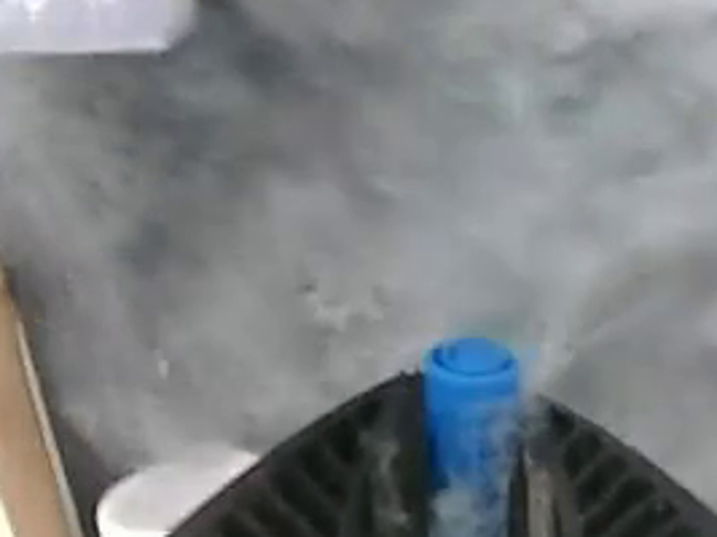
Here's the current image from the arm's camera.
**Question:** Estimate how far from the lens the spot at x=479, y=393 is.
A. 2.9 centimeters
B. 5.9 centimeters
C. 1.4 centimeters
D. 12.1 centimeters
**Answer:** D

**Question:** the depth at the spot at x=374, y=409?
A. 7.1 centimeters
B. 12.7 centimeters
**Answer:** B

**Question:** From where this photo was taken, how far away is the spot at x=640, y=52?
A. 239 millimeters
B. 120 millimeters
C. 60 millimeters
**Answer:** B

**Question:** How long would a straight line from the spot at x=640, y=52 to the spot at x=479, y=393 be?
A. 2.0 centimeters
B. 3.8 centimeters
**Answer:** B

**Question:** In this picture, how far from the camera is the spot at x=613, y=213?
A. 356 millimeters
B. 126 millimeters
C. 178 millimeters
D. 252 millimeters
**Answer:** B

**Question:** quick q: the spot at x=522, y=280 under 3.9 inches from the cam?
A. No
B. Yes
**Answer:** A

